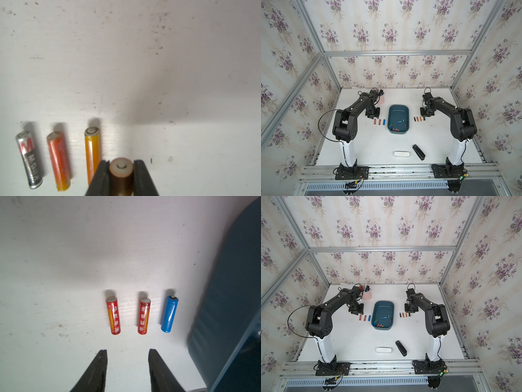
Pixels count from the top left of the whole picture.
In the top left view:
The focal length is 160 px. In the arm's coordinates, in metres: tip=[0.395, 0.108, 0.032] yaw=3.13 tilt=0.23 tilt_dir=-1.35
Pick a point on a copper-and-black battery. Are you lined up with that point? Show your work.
Copper-and-black battery: at (120, 181)
Going straight down, the gripper lands at: (117, 170)
Offset right in the image: about 0.003 m
Offset up in the image: about 0.007 m (measured in the arm's xy plane; from this camera angle, the point appears below the landing spot)
Image right, in the arm's axes = (cos(yaw), sin(yaw)) = (cos(3.13), sin(3.13)) = (-1.000, 0.012)
Image up, in the arm's axes = (-sin(yaw), cos(yaw)) = (-0.012, -1.000)
Move = offset right * image right + offset up * image up = 0.003 * (-1.000, 0.012) + 0.007 * (-0.012, -1.000) = (-0.003, -0.007) m
Goal = tip + move = (0.395, 0.108) + (-0.003, -0.007) = (0.392, 0.101) m
Distance to move = sqrt((-0.003)^2 + (-0.007)^2) = 0.008 m
Lined up (within 0.02 m)? 0.008 < 0.02, so yes
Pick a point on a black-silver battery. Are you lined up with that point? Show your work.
Black-silver battery: at (30, 158)
Going straight down, the gripper lands at: (117, 170)
Offset right in the image: about -0.065 m
Offset up in the image: about -0.011 m (measured in the arm's xy plane; from this camera angle, the point appears above the landing spot)
Image right, in the arm's axes = (cos(yaw), sin(yaw)) = (cos(3.13), sin(3.13)) = (-1.000, 0.012)
Image up, in the arm's axes = (-sin(yaw), cos(yaw)) = (-0.012, -1.000)
Move = offset right * image right + offset up * image up = -0.065 * (-1.000, 0.012) + (-0.011) * (-0.012, -1.000) = (0.065, 0.010) m
Goal = tip + move = (0.395, 0.108) + (0.065, 0.010) = (0.460, 0.118) m
Distance to move = sqrt(0.065^2 + 0.010^2) = 0.066 m
Lined up (within 0.02 m)? 0.066 >= 0.02, so no
